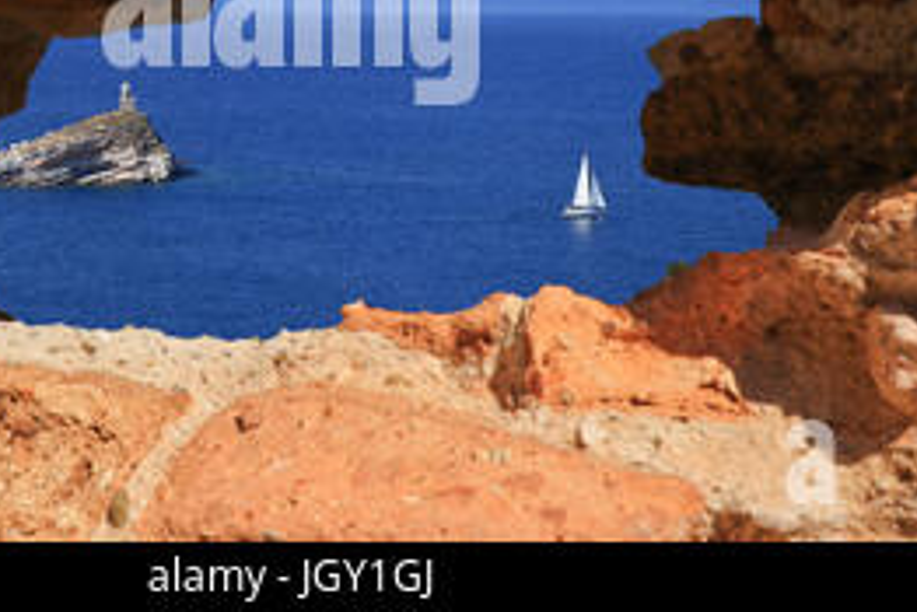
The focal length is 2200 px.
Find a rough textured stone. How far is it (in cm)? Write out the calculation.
Position in the image: (400, 477)
Edge pixels: (176, 463), (701, 505)
Apparent size = √((701 − 176)² + (505 − 463)²) = 527 px
Actual size ≈ 25.0 cm
Depth = focal length × actual size / apparent size = 2200 × 25.0 / 527 = 104.4 cm
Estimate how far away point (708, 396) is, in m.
1.054
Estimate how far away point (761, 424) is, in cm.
105.2
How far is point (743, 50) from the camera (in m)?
1.105
